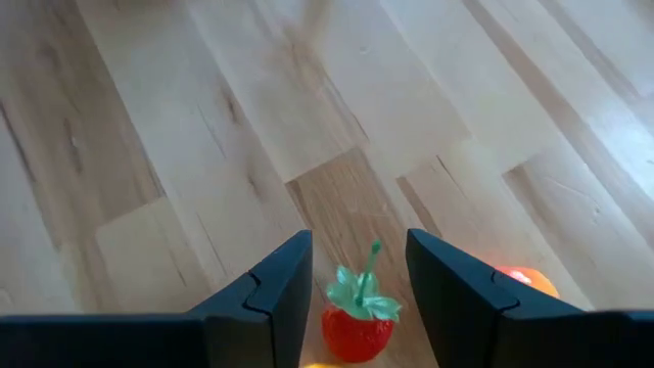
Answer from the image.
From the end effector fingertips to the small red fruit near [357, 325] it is 0.029 metres.
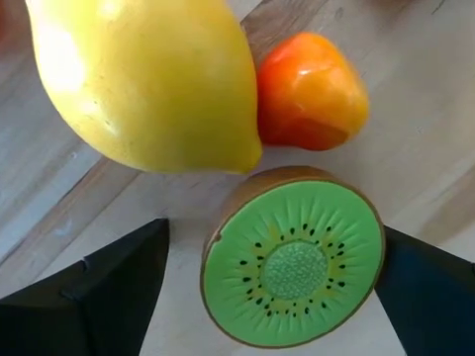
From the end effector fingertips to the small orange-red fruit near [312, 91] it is 0.054 metres.
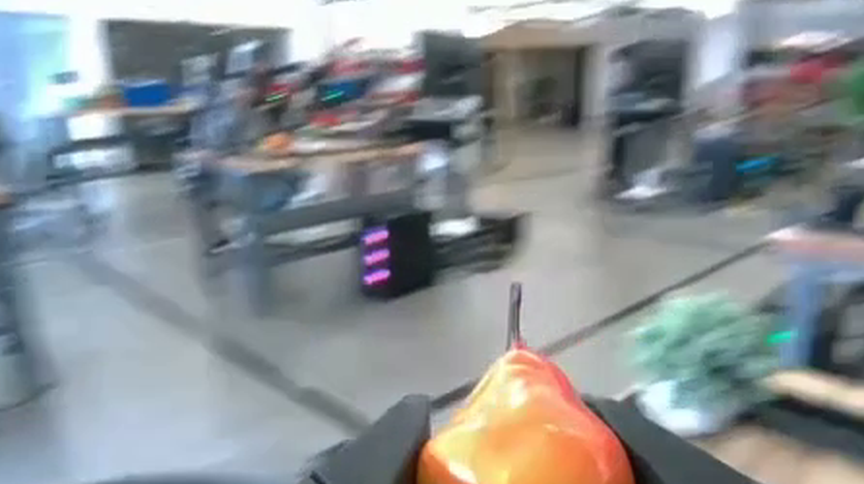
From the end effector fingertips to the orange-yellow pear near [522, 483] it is 0.029 metres.
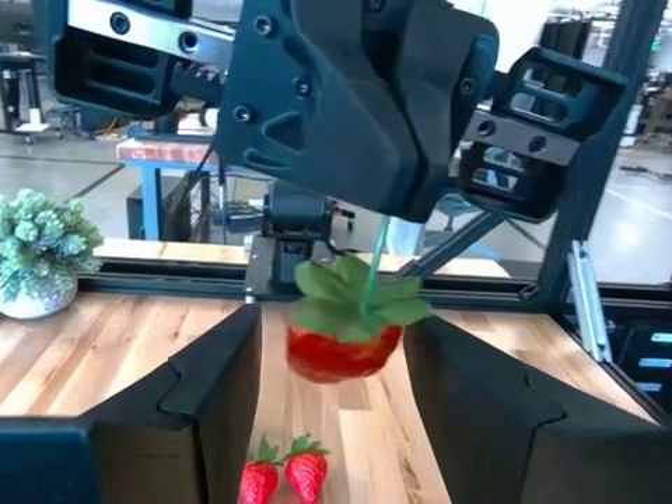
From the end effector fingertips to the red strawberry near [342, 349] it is 0.004 metres.
